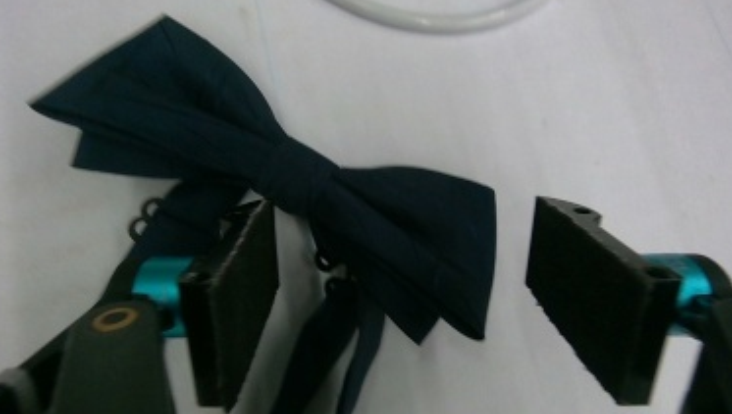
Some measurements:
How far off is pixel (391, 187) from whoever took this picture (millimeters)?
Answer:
116 mm from the camera.
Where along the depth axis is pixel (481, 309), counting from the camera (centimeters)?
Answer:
10.8 cm from the camera.
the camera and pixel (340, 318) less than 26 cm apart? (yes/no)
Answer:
Yes
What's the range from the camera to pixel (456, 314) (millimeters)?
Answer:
104 mm from the camera.
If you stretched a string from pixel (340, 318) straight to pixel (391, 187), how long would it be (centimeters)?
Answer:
I get 3.8 cm.
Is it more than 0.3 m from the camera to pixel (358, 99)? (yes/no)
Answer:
No
